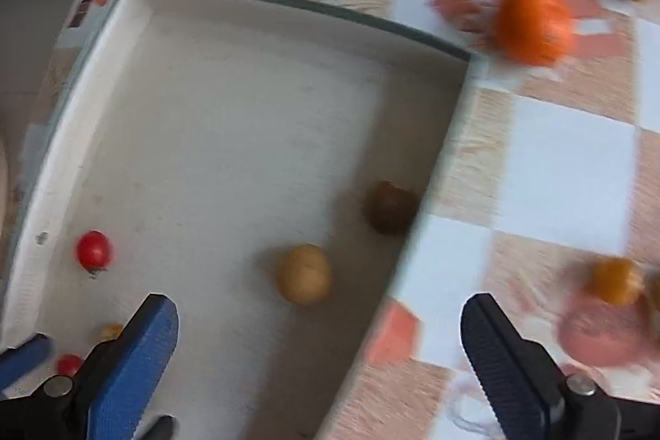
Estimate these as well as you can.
[request] Which one is farther, camera-wise: the red tomato at (93, 246) or the tan round fruit at (303, 276)?
[reply] the red tomato
[request] Find the true width of the tan round fruit at (303, 276). (in millimetres)
[reply] roughly 23 mm
